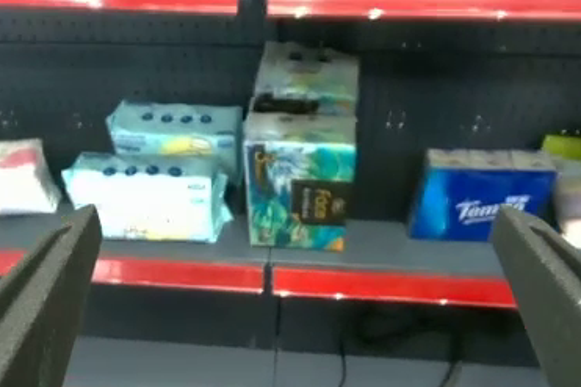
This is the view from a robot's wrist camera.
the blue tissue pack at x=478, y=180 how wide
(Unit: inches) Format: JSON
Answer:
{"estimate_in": 6.7}
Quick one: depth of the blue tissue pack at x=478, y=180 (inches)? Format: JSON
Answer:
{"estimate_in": 25.7}
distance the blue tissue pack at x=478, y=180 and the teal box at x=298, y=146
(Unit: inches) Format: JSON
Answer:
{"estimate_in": 9.6}
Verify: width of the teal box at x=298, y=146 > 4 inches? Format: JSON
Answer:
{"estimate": true}
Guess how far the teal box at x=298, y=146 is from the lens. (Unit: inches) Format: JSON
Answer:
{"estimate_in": 23.4}
